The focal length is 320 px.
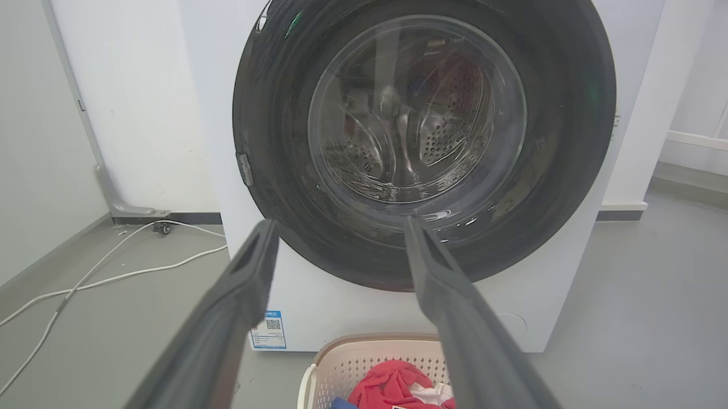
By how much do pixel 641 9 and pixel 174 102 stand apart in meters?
1.135

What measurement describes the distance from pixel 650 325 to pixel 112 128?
1657 millimetres

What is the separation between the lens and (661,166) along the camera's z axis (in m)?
1.446

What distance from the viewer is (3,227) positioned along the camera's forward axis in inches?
29.99

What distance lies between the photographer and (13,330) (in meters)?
0.729

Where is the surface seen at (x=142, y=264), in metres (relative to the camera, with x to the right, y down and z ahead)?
(-0.701, 0.191, 0.977)

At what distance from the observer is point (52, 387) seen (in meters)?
0.602

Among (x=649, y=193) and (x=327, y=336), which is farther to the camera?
(x=649, y=193)

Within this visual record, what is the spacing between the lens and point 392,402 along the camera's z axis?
1.606ft

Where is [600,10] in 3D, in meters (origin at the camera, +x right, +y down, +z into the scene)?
(0.288, -0.238, 0.380)

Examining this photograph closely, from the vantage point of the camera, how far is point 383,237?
499 mm

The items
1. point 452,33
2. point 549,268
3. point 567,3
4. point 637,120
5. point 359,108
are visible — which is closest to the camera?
point 567,3

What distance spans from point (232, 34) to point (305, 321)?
1.635 feet

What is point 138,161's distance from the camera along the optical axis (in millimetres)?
1086

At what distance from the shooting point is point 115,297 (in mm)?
846

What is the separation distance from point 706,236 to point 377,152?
131.1 centimetres

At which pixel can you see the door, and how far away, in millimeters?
(268, 110), 412 millimeters

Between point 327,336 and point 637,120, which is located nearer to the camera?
point 327,336
